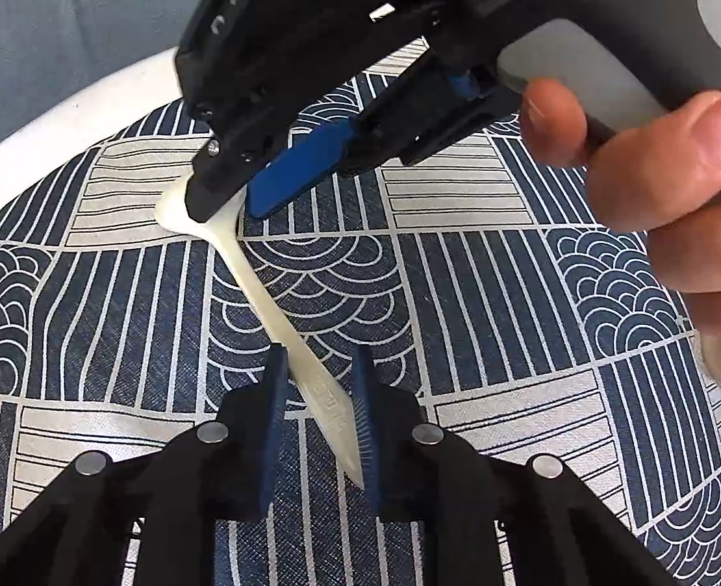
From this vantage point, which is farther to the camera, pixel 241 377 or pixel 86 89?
pixel 86 89

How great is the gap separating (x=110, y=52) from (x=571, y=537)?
329 mm

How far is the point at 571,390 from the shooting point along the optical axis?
12.7 centimetres

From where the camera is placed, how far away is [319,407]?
117 mm

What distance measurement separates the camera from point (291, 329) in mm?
130

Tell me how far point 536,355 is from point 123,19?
0.309 metres

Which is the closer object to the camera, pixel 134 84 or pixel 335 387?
pixel 335 387

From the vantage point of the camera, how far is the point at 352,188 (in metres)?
0.170

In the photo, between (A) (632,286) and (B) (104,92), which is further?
(B) (104,92)

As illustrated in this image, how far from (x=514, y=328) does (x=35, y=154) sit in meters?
0.260

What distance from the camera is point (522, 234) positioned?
0.167m

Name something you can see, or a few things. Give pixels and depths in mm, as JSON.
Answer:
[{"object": "blue-and-white patterned cloth", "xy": [513, 292], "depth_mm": 148}, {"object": "cream spoon", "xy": [266, 305], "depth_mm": 133}]

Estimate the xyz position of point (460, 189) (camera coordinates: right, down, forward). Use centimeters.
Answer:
(4.7, -4.7, 17.7)

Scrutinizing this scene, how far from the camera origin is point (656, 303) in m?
0.154

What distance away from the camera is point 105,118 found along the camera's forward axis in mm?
183

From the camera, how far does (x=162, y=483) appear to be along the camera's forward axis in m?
0.061

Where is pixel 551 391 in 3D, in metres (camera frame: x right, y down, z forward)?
(0.067, 0.035, 0.127)

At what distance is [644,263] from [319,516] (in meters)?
0.186
